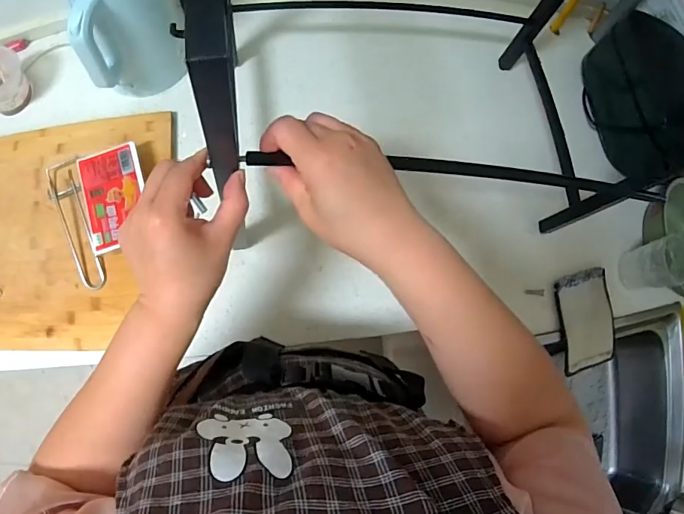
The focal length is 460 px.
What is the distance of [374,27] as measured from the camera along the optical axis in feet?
2.437

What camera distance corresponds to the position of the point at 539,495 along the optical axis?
0.261m

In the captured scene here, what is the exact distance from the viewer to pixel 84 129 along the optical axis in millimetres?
601

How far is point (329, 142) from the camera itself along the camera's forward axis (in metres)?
0.298

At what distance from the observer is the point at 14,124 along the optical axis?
0.590 m

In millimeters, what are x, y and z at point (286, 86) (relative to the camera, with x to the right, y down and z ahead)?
(-76, -267, 687)

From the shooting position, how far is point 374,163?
0.314 m

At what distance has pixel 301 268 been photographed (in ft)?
2.081

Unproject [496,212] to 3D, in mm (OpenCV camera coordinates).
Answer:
(256, -74, 726)

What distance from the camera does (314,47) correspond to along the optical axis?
0.709 meters

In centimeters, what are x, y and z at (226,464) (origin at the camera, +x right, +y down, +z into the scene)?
(-6.4, 12.3, 24.9)

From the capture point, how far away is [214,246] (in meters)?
0.326
